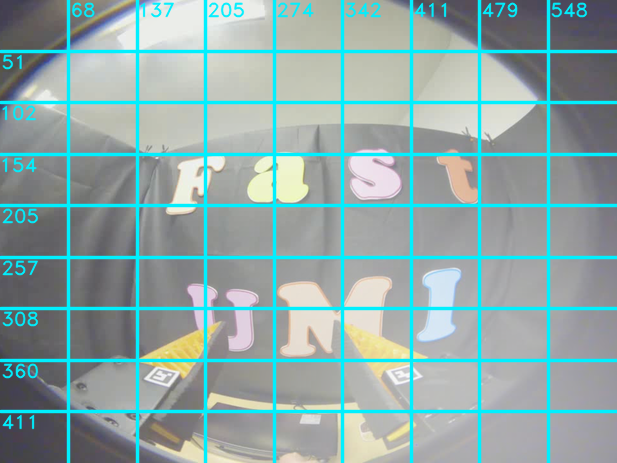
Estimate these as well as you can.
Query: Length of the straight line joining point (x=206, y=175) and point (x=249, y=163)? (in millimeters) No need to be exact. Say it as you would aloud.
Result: one hundred ninety-two millimetres
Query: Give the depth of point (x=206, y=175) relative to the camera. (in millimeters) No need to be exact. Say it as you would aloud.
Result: seven hundred eighty millimetres
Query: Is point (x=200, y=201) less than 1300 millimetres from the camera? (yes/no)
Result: yes
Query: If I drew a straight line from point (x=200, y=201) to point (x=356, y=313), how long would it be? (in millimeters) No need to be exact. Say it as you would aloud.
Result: seven hundred forty millimetres
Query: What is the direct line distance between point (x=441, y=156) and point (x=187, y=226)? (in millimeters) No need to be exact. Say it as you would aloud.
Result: one thousand one hundred fourteen millimetres
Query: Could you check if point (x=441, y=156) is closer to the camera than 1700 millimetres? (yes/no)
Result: yes
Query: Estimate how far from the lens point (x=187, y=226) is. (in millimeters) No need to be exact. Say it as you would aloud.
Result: seven hundred thirty millimetres
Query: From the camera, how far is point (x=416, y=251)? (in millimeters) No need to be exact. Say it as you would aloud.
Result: six hundred forty-seven millimetres
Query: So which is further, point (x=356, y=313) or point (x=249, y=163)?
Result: point (x=249, y=163)
